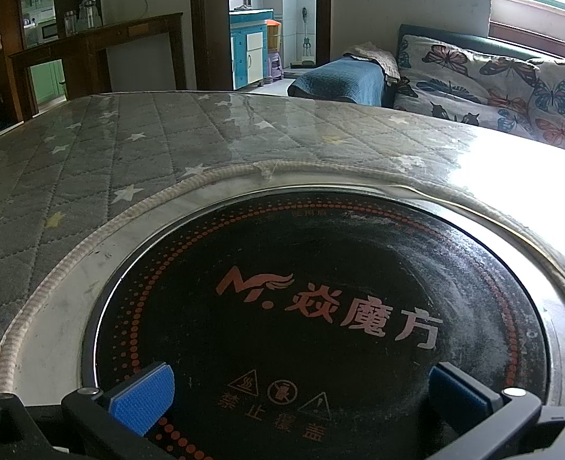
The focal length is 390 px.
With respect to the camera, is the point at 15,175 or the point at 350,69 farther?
the point at 350,69

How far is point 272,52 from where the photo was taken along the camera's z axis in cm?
355.8

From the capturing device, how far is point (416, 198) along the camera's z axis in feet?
0.942

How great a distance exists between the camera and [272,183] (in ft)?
1.009

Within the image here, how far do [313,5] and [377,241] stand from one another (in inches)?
173.50

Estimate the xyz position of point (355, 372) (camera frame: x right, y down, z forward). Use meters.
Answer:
(0.031, 0.061, 0.160)

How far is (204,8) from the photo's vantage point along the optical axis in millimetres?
2126

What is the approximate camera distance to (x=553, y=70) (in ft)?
4.218

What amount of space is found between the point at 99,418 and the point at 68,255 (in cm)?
19.3

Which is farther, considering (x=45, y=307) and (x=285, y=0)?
(x=285, y=0)

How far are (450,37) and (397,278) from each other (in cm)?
178.2

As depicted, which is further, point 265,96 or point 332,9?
point 332,9

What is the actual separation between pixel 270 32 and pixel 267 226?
370.2 centimetres

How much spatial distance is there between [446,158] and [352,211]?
14.3 centimetres

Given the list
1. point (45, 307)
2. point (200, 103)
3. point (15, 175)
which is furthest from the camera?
point (200, 103)

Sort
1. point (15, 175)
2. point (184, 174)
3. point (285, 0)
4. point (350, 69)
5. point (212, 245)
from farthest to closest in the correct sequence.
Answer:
point (285, 0)
point (350, 69)
point (15, 175)
point (184, 174)
point (212, 245)

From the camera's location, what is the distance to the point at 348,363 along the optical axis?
16.4 cm

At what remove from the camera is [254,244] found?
0.241m

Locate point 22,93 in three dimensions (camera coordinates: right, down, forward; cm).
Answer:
(-164.9, -91.4, 200.5)

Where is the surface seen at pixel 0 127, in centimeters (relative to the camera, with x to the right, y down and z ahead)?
(-294.1, -116.0, 325.9)

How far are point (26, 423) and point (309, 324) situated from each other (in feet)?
0.455

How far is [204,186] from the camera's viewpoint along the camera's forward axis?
0.308 metres

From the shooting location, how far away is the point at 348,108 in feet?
1.552
